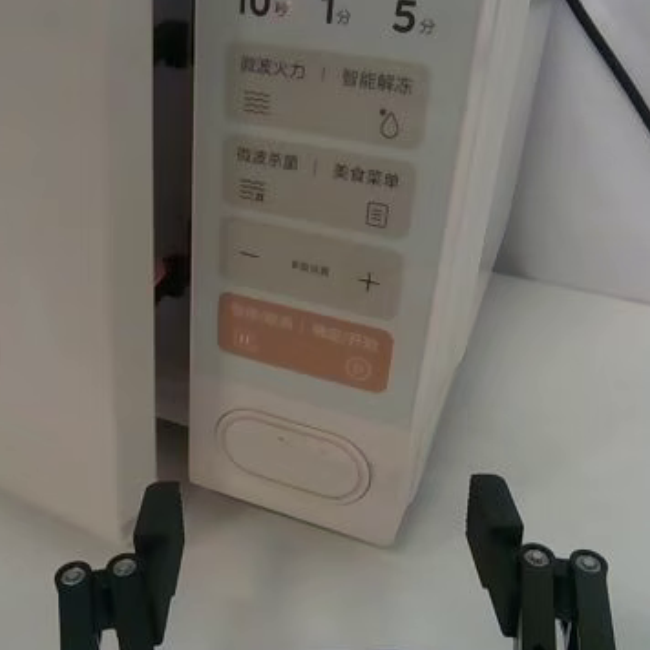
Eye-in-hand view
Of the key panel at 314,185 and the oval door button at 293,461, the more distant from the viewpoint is the oval door button.
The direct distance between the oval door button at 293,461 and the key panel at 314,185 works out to 10.2 centimeters.
